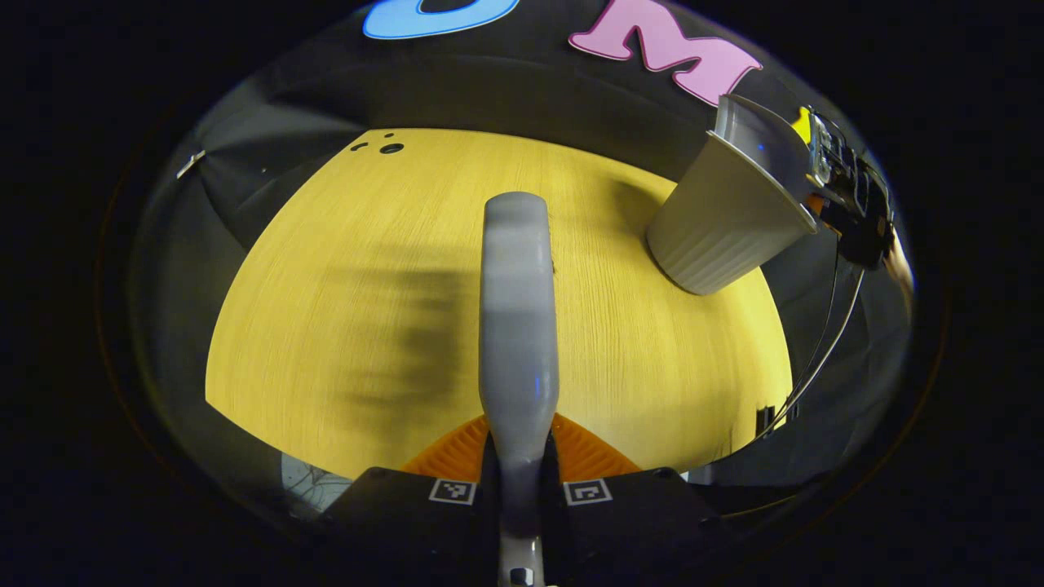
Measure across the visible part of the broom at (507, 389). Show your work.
Physical span ≈ 3.2 cm
Edges: (479, 389), (559, 389)
Span in the image = 559 − 479 = 80 px
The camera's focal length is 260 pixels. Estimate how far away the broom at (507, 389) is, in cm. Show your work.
Depth = focal length × physical span ÷ span in the image = 260 × 3.2 ÷ 80 = 10.4 cm
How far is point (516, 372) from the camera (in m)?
0.096
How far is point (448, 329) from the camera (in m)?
0.268
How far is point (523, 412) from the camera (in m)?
0.092
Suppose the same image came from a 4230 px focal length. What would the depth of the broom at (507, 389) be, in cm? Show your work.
Depth = focal length × physical span ÷ span in the image = 4230 × 3.2 ÷ 80 = 169.2 cm
